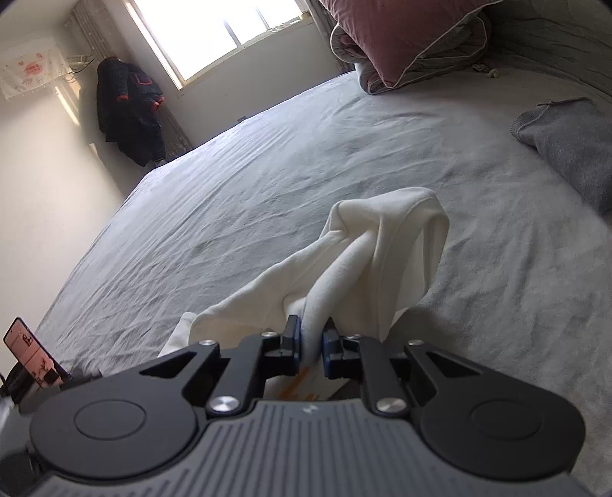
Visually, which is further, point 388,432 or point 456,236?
point 456,236

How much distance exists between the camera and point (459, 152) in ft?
1.149

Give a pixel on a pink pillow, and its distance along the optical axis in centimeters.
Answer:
[402, 34], 48.7 centimeters

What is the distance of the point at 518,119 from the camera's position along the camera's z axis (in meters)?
0.287

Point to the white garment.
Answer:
(375, 260)

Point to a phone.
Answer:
(28, 353)

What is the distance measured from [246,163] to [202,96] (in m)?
2.033

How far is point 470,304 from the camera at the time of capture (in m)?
0.206

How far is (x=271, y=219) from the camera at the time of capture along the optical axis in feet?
1.481

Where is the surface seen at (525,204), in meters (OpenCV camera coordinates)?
(0.236, -0.054, 0.239)

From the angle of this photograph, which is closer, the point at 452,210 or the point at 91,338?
the point at 452,210

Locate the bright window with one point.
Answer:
(214, 34)

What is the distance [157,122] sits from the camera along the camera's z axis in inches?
80.86

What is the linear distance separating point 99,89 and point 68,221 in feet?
4.225

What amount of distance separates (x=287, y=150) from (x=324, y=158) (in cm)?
17.8

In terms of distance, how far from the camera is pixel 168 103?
2205mm

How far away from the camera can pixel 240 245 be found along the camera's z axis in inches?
17.29

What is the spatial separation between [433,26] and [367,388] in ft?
2.323

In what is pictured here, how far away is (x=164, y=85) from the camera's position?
81.85 inches

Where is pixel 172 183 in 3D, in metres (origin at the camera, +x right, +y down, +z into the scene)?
(-0.585, -0.305, 1.106)

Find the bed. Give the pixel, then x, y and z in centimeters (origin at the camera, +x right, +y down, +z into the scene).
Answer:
(237, 183), at (-17.1, -17.0, 66.2)

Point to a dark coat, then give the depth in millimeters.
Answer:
[127,111], 1841 millimeters

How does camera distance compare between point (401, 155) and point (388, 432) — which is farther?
point (401, 155)
